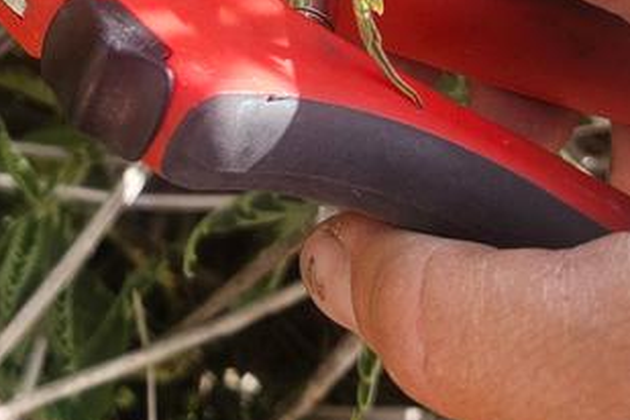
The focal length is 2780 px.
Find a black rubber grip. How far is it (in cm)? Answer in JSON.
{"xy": [365, 172], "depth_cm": 38.8}
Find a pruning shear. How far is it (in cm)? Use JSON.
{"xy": [249, 19], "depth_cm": 39.2}
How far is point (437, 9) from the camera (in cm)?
42.3
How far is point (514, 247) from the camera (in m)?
0.39
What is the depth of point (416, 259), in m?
0.39
